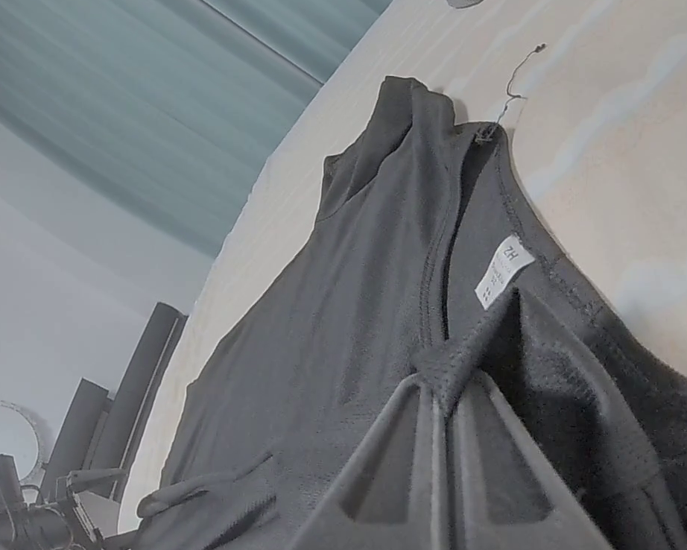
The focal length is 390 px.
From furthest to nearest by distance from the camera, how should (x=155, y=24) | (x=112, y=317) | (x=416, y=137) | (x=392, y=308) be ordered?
(x=112, y=317), (x=155, y=24), (x=416, y=137), (x=392, y=308)

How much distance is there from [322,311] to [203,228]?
97.55 inches

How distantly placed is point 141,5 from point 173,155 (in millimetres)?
838

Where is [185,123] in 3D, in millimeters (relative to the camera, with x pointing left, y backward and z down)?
(869, -1928, -750)

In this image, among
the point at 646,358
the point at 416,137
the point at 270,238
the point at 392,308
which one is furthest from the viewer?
the point at 270,238

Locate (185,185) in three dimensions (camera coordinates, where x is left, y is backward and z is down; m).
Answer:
(0.966, -2.284, -0.497)

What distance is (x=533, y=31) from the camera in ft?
0.655

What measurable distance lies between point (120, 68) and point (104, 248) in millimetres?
1146

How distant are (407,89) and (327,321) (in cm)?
19.4

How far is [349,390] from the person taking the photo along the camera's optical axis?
21.0 cm

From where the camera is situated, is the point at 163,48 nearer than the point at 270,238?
No

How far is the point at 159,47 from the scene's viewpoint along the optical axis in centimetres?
160.9

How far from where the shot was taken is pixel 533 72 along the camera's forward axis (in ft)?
0.602

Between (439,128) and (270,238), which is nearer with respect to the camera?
(439,128)

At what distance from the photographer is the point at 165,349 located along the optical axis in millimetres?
2368

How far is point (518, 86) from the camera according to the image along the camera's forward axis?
192 mm

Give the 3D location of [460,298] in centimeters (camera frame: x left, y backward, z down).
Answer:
(-5.2, -17.2, 1.2)

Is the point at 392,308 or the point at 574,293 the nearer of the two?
the point at 574,293

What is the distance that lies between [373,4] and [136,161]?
166.2 centimetres

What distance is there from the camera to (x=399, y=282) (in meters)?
0.215

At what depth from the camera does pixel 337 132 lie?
608 mm

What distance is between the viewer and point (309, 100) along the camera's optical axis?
169.5 centimetres

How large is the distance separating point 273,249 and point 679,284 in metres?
0.534
